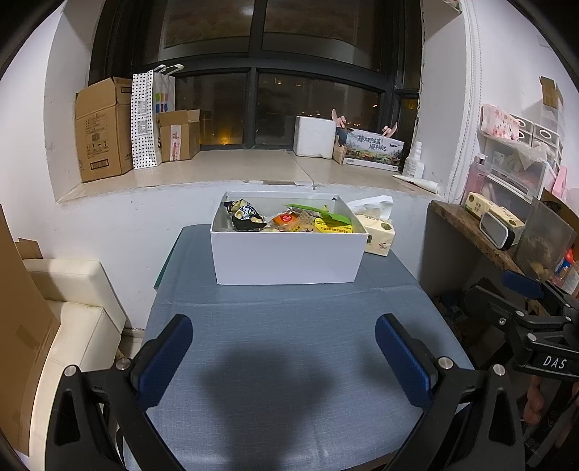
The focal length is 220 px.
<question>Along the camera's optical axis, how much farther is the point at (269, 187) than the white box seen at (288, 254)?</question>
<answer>7.6 inches</answer>
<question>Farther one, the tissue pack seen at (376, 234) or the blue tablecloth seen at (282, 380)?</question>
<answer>The tissue pack</answer>
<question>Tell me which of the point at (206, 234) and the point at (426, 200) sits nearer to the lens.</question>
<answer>The point at (206, 234)</answer>
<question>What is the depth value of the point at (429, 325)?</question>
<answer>14.2 inches</answer>
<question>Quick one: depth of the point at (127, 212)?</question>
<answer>21.6 inches</answer>
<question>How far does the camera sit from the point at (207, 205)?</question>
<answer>23.2 inches</answer>
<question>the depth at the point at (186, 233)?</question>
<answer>22.6 inches</answer>
